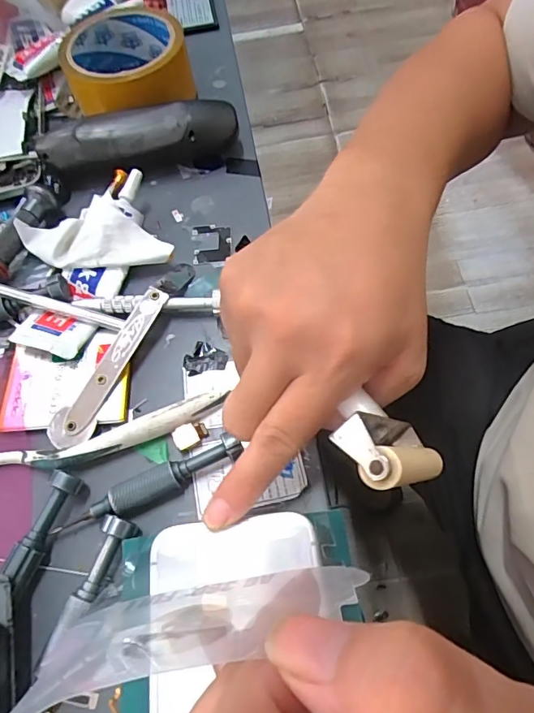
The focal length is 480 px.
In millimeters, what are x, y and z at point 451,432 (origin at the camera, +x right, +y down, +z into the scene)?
(182, 75, 476)

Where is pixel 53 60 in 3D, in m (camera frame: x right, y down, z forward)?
(-0.173, -0.241, 0.393)

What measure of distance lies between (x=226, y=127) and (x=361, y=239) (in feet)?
0.62

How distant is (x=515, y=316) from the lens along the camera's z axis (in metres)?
1.11

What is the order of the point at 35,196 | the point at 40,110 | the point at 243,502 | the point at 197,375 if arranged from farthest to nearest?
1. the point at 40,110
2. the point at 35,196
3. the point at 197,375
4. the point at 243,502

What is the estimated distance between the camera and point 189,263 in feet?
1.07

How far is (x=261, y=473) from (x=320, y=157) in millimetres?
1393

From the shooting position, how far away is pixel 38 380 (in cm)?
29.0

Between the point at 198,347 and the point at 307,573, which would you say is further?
the point at 198,347

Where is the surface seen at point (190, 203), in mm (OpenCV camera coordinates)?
(-56, -111, 351)

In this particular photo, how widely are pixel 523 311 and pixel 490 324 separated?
81 mm

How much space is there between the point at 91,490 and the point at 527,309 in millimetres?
1105

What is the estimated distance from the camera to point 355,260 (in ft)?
0.69

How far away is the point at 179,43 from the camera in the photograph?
13.98 inches

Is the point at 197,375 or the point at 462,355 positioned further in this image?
the point at 462,355

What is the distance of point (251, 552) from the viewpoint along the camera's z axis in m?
0.22

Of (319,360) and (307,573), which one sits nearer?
(307,573)

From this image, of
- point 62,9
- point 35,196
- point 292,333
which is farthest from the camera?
point 62,9

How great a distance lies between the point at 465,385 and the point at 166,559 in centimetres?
37.4

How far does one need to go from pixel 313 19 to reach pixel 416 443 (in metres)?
2.05

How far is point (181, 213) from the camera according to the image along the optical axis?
13.70 inches

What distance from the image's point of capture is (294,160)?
4.610ft

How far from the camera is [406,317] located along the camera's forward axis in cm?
21.3
